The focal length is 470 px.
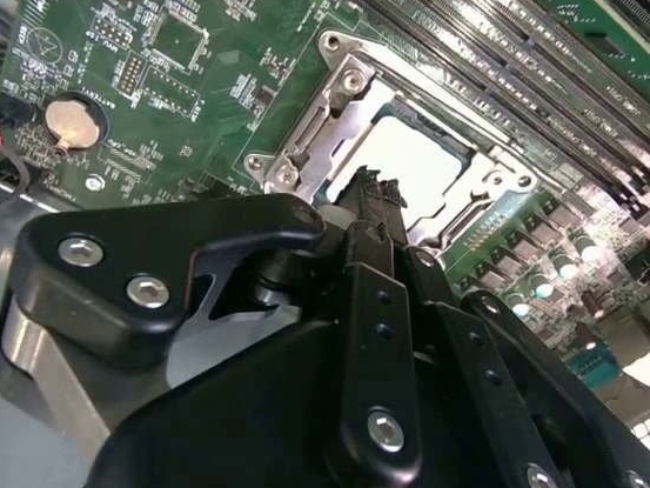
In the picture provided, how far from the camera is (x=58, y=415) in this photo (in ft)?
0.233

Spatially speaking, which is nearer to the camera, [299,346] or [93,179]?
[299,346]

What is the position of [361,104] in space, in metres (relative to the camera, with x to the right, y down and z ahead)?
(0.013, -0.050, 0.164)

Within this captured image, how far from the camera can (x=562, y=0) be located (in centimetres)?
13.0

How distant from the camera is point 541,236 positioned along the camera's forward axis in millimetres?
197

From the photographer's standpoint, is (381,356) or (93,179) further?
(93,179)

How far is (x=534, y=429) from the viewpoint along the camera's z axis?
0.075 m

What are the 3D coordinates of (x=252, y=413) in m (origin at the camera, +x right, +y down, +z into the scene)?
(-0.010, 0.023, 0.065)

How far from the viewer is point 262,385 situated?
0.070 metres

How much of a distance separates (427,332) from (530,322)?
0.157 metres

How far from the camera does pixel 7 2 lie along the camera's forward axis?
171 mm

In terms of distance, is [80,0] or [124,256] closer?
[124,256]

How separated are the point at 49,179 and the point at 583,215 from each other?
22.6 cm

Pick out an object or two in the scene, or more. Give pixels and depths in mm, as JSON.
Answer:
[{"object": "cpu", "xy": [410, 160], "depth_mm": 175}]

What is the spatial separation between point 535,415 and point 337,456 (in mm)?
55

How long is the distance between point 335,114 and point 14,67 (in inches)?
4.68

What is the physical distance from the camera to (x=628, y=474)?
0.255ft

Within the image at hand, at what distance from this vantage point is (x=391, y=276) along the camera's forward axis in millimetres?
110
